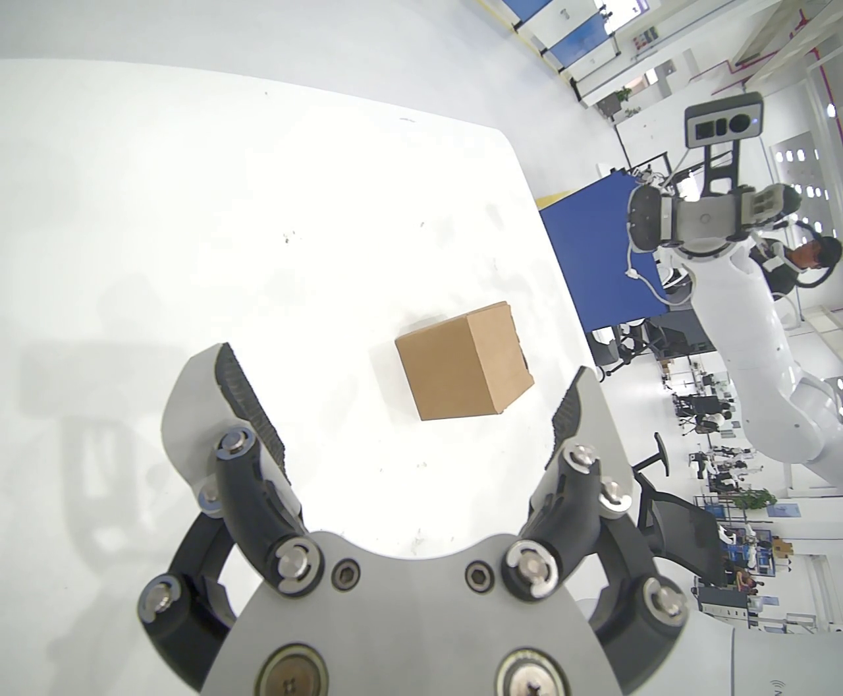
- Say the depth of the carton at column 461, row 370. A rough figure will do. Say it as you would aloud.
- Twenty-seven centimetres
- In this image, is the carton at column 461, row 370 narrower than 20 centimetres? Write 1 for yes and 0 for no.
- 1
